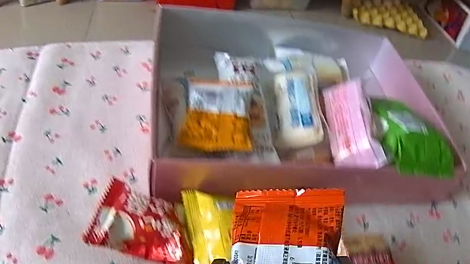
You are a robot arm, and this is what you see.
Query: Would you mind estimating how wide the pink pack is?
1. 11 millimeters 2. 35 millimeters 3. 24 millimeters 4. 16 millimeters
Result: 2
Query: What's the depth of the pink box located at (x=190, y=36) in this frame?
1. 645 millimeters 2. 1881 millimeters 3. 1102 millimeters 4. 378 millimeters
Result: 4
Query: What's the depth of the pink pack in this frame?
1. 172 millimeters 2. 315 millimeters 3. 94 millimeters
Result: 2
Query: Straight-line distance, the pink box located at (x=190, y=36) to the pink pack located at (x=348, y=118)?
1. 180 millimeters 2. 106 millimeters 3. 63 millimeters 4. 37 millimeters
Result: 1
